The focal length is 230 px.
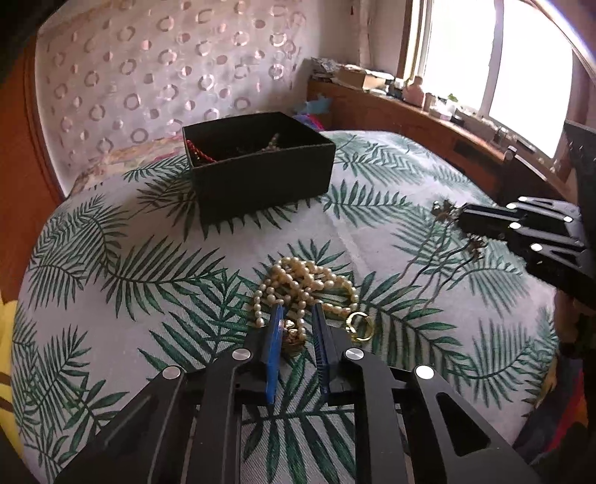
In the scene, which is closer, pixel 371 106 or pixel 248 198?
pixel 248 198

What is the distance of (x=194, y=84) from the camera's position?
134.7cm

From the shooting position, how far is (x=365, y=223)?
20.4cm

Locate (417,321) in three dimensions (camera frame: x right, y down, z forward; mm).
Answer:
(84, 48, 140)

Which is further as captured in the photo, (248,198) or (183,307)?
(248,198)

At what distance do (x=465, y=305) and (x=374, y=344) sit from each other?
3.71 inches

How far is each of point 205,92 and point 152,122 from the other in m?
0.507

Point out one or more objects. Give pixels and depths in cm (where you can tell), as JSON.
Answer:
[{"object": "gold ring", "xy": [360, 327]}, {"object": "cream pearl necklace", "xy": [306, 279]}, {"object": "open black box", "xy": [257, 164], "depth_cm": 16.7}]

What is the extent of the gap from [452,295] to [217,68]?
6.880ft

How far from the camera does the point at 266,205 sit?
0.203m

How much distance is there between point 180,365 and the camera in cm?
11.1

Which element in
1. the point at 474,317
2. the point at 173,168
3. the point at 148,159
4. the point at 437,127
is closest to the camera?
the point at 474,317

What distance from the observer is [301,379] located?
0.373 feet

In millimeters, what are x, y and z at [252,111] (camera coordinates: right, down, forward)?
(-410, -1288, 1762)

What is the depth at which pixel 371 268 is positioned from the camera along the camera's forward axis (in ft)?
0.557

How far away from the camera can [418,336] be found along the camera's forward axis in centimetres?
13.3

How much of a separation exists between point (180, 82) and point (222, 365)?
206.4 centimetres

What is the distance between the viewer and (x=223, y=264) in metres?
0.162
